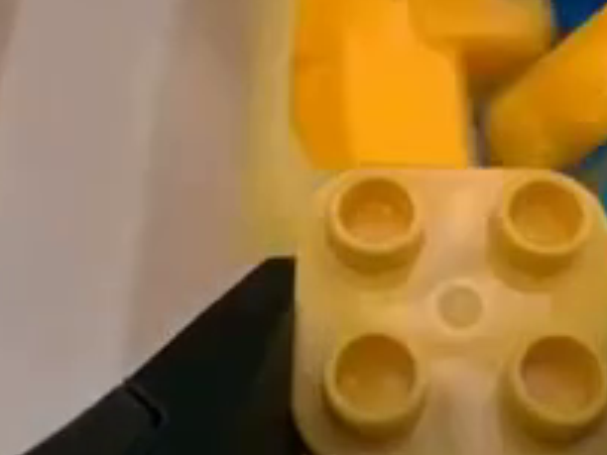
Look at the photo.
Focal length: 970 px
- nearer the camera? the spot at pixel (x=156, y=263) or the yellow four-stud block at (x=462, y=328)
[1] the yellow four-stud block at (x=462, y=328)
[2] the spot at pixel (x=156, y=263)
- 1
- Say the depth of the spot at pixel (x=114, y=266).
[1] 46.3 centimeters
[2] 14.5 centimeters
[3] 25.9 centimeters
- 3
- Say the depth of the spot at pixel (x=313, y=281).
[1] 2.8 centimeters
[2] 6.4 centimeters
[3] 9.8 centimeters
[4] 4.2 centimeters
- 3
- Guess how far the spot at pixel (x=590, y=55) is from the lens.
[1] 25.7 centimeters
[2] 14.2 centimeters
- 1
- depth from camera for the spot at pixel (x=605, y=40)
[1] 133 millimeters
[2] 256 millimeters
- 2
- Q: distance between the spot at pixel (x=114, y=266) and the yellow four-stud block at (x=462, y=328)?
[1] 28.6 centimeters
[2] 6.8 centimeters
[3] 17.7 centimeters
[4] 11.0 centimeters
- 3
